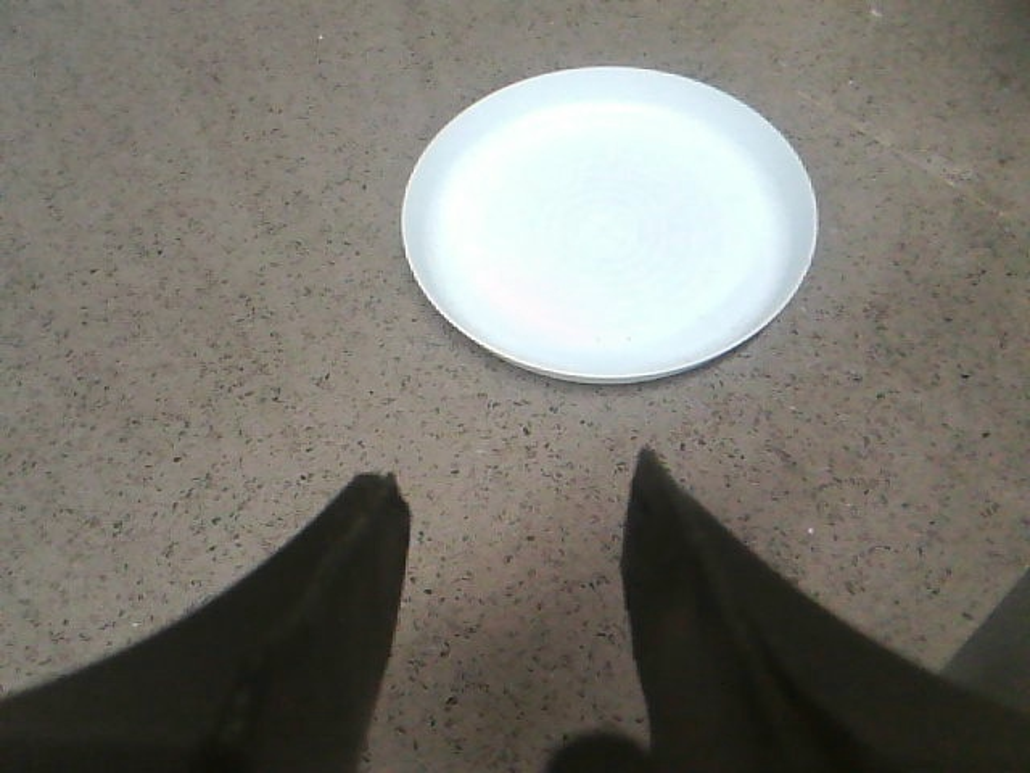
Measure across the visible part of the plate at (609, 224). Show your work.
True size ≈ 18.2 cm
Edges: (403, 224), (816, 224)
Apparent size = 816 - 403 = 413 px
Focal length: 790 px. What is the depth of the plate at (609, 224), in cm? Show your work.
Distance from the camera = focal length × true size / apparent size = 790 × 18.2 / 413 = 34.8 cm
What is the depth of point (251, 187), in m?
0.404
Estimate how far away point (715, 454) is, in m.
0.307
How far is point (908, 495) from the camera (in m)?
0.293
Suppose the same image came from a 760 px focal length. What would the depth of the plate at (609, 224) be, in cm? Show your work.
Distance from the camera = focal length × true size / apparent size = 760 × 18.2 / 413 = 33.5 cm
